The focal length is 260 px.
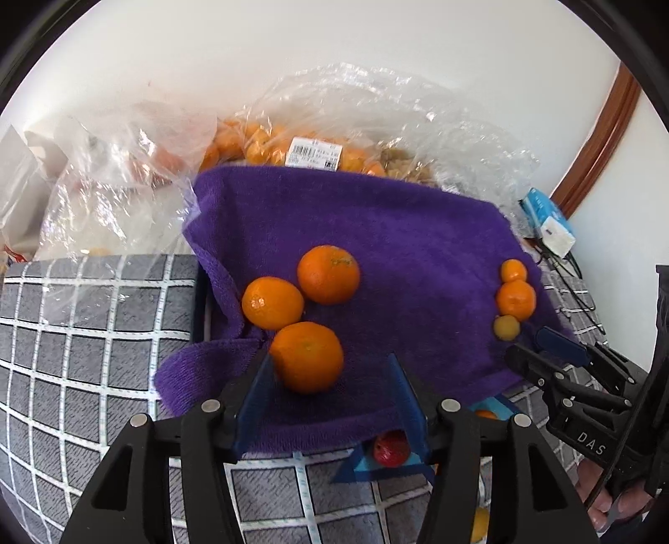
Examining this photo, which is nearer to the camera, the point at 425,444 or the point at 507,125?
the point at 425,444

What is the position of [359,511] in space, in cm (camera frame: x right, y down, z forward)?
(1.7, 12.8, 10.8)

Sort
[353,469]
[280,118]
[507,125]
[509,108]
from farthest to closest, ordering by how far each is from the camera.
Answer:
[507,125] > [509,108] > [280,118] > [353,469]

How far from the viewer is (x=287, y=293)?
0.475 feet

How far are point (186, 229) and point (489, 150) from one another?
398 millimetres

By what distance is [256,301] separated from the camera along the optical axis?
13.9cm

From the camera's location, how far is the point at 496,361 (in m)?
0.18

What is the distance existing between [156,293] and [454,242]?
285 millimetres

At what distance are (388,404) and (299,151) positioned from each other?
256mm

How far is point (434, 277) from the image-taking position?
218 millimetres

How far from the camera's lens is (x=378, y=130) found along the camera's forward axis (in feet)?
0.92

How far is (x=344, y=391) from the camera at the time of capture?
0.15m

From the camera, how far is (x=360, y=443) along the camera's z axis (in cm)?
13.4

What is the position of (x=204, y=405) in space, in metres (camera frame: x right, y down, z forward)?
(-0.041, 0.038, 0.071)

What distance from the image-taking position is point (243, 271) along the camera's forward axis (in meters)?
0.17

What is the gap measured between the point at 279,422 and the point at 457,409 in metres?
0.10

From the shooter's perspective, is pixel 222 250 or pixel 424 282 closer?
pixel 222 250

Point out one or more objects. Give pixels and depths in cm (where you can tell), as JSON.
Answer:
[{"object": "red fruit", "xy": [391, 448], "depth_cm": 12.2}, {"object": "grey checked cloth", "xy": [84, 335]}, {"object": "purple towel", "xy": [376, 234], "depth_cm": 23.2}]
